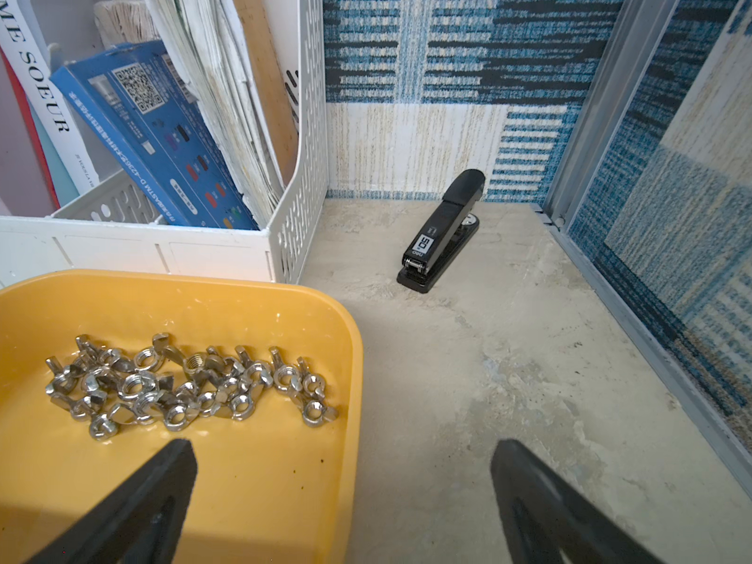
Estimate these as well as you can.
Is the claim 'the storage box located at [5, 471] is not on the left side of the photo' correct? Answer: No
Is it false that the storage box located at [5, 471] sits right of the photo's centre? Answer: Yes
